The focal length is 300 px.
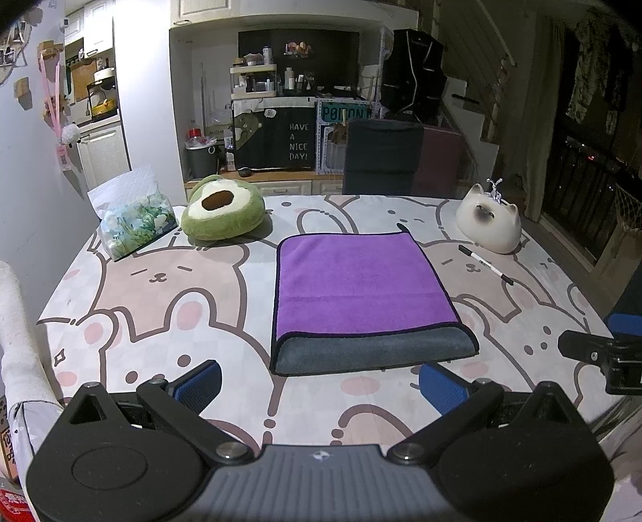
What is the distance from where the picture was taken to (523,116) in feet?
6.970

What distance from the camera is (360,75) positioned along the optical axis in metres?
1.924

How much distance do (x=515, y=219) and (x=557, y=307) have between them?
0.215 metres

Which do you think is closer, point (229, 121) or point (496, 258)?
point (496, 258)

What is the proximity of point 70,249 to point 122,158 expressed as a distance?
1438mm

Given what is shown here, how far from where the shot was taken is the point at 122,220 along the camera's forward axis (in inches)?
20.09

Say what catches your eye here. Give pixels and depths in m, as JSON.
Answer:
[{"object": "table", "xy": [169, 305], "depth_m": 0.447}, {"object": "towel", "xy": [361, 293], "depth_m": 0.480}, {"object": "tissue pack", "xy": [135, 219], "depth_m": 0.535}, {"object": "avocado plush", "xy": [223, 215], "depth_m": 0.527}]

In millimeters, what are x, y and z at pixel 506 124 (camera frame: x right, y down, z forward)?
(1860, -1677, 2205)

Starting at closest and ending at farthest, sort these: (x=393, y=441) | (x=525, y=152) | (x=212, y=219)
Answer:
(x=393, y=441), (x=212, y=219), (x=525, y=152)

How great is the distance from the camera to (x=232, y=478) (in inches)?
1.98

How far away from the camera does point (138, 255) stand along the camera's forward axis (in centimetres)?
54.1

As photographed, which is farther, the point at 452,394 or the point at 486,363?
the point at 486,363

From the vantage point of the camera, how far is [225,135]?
2065mm

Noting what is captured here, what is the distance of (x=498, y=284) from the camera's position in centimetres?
52.1

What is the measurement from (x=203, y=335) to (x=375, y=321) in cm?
25.3

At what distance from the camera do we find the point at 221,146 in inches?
82.22

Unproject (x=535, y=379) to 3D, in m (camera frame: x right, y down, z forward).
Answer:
(0.332, 0.134, 0.361)

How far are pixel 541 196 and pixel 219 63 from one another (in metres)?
3.206
